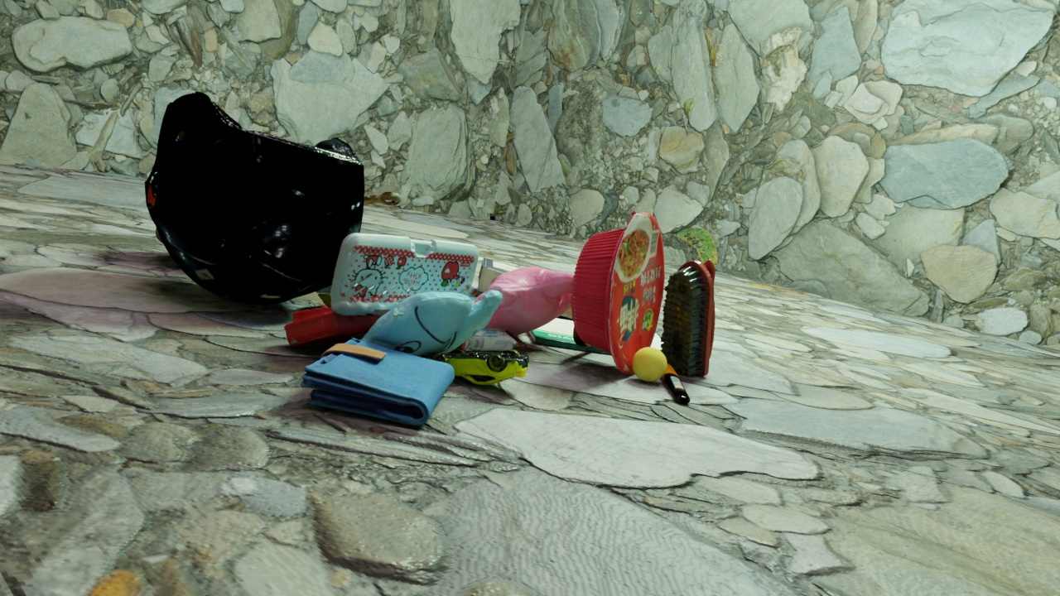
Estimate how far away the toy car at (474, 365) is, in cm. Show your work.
Edges: (431, 357), (529, 359)
Physical size ~ 9.5 cm
Size in the image = sqrt((529 - 431)**2 + (359 - 357)**2) = 98 px
Focal length ~ 760 px
Distance = focal length * physical size / size in the image = 760 * 9.5 / 98 = 73.7 cm
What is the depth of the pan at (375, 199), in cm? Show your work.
Edges: (154, 231), (400, 197)
Physical size ~ 36.5 cm
Size in the image = sqrt((400 - 154)**2 + (231 - 197)**2) = 248 px
Distance = focal length * physical size / size in the image = 760 * 36.5 / 248 = 111.9 cm
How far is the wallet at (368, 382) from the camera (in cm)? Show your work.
Edges: (306, 366), (443, 396)
Physical size ~ 11.9 cm
Size in the image = sqrt((443 - 306)**2 + (396 - 366)**2) = 140 px
Distance = focal length * physical size / size in the image = 760 * 11.9 / 140 = 64.6 cm
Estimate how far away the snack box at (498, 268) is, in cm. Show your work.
Edges: (478, 283), (569, 311)
Physical size ~ 16.0 cm
Size in the image = sqrt((569 - 478)**2 + (311 - 283)**2) = 95 px
Distance = focal length * physical size / size in the image = 760 * 16.0 / 95 = 128.0 cm
